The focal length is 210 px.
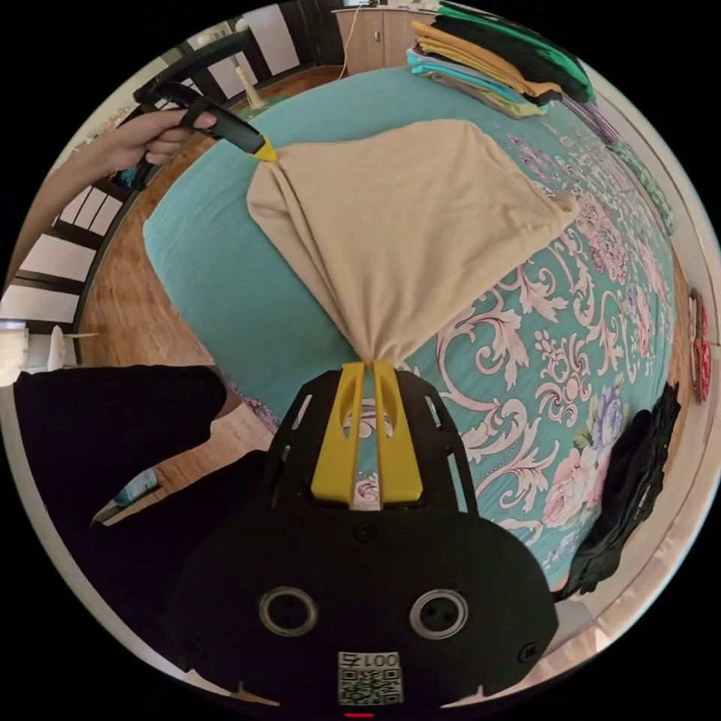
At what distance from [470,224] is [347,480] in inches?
9.67

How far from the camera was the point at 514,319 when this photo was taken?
186mm

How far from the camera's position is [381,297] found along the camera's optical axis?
0.17m

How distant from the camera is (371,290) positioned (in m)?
0.17

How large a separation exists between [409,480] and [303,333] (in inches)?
6.06

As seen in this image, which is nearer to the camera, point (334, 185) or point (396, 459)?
point (396, 459)

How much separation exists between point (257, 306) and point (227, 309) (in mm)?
36

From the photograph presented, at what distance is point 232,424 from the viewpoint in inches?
31.93

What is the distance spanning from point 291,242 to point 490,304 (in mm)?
206

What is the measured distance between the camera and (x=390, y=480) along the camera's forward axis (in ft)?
0.21

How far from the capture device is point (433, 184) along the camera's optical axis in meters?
0.17

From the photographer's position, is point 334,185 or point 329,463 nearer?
point 329,463

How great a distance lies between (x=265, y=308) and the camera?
0.604 ft

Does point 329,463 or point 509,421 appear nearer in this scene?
point 329,463

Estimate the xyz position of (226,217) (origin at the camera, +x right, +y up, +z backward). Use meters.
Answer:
(-0.163, 0.182, -0.184)

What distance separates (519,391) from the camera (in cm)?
18.8

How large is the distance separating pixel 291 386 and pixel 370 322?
0.09 meters

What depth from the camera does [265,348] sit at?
0.608ft

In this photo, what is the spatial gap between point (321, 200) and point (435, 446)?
230 mm

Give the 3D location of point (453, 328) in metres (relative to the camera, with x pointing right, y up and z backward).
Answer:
(0.086, 0.038, -0.186)

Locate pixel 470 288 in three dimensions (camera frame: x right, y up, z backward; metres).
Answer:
(0.101, 0.075, -0.174)
